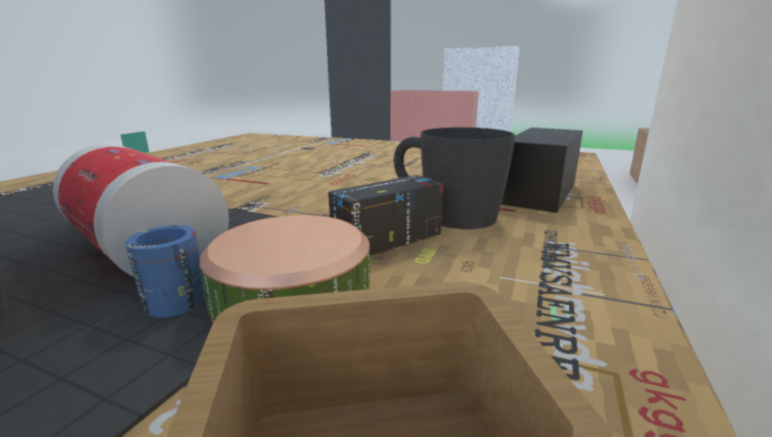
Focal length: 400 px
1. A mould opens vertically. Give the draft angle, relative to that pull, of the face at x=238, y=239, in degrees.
90°
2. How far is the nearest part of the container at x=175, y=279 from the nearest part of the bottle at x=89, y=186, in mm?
9 millimeters
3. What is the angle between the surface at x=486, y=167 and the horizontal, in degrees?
85°
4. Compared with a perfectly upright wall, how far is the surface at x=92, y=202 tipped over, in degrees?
27°
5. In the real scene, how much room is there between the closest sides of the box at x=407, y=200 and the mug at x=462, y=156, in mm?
11 millimeters
